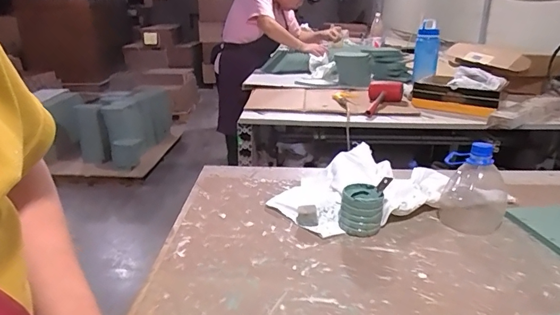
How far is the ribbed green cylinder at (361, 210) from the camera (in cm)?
66.5
